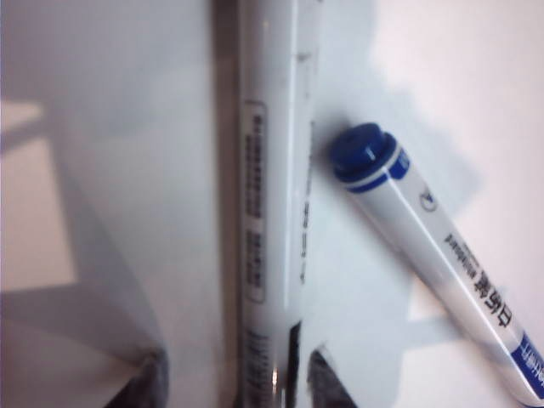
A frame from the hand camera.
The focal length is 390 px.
The TCP reaches the marker at (278, 36) after a tool-frame translation of 0.01 m right, 0.07 m up and 0.01 m forward.
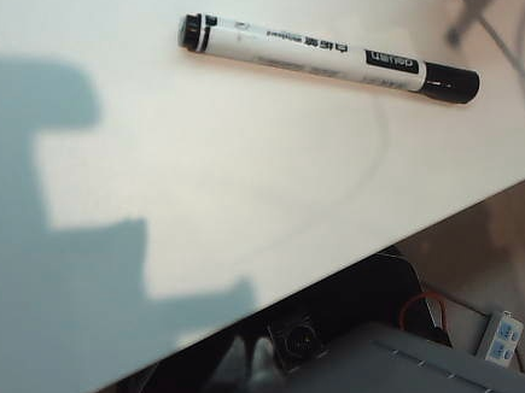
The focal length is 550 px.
The TCP reaches the black marker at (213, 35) after a tool-frame translation of 0.03 m left, 0.01 m up and 0.15 m forward.
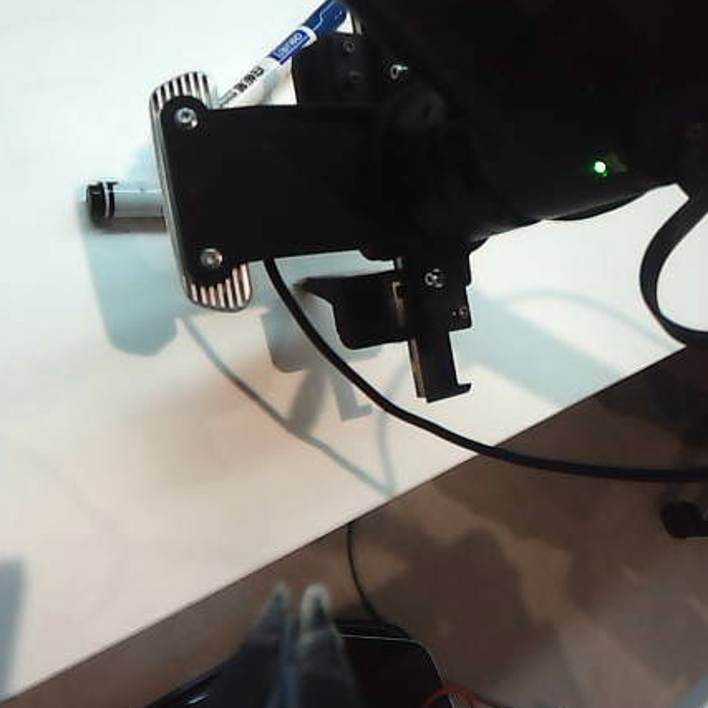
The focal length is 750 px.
The TCP reaches the blue marker at (261, 73) after a tool-frame translation of 0.05 m left, 0.01 m up and 0.33 m forward.
